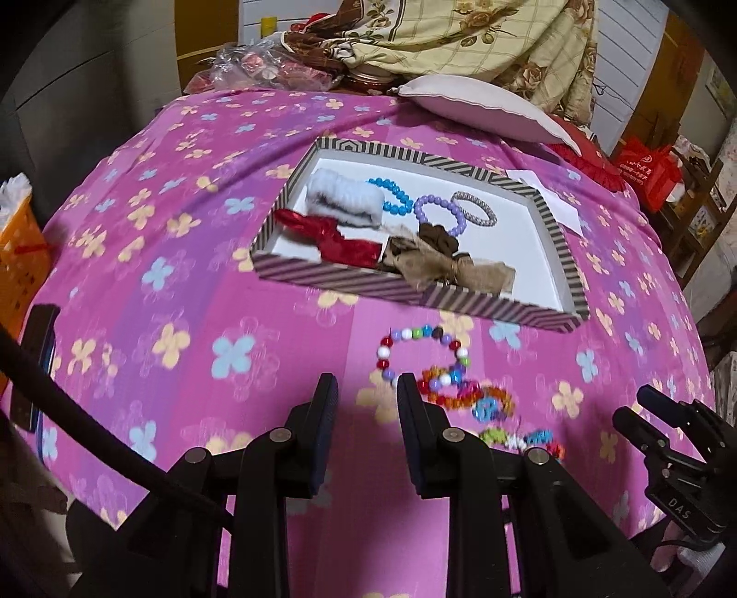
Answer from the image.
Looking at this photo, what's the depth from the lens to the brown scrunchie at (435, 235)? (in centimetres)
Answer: 27.1 centimetres
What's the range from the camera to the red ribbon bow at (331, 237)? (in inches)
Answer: 9.7 inches
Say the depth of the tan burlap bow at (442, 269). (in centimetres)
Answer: 22.0 centimetres
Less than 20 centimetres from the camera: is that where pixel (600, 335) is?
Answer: No
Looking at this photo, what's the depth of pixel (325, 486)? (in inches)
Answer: 6.5 inches
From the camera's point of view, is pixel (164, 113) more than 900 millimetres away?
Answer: No
